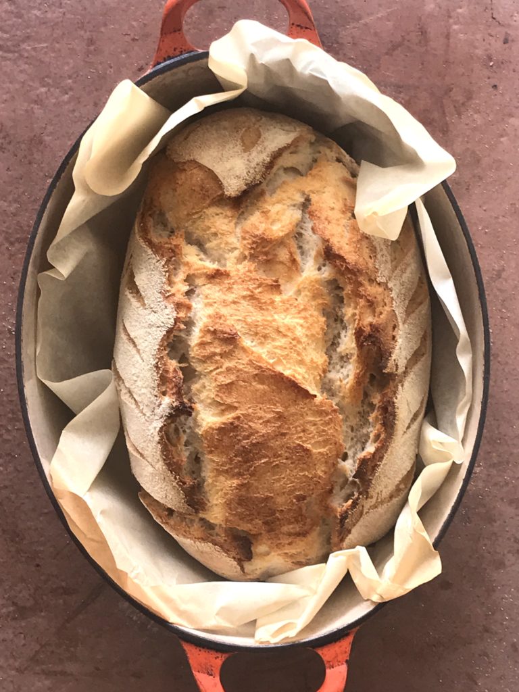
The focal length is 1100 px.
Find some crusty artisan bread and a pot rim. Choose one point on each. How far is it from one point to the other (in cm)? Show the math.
Crusty artisan bread: pixel (269, 350), depth ≈ 55.5 cm
Pot rim: pixel (31, 440), depth ≈ 57.1 cm
Difference in the image plane ≈ 13.2 cm
Depth difference = 57.1 - 55.5 = 1.6 cm
Straight-line distance = √(difference in the image plane² + depth difference²) = √(13.2² + 1.6²) = 13.3 cm
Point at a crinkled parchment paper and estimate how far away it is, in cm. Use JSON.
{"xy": [94, 315], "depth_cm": 61.8}
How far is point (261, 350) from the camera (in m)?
0.556
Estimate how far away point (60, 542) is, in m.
0.646
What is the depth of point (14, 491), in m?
0.642
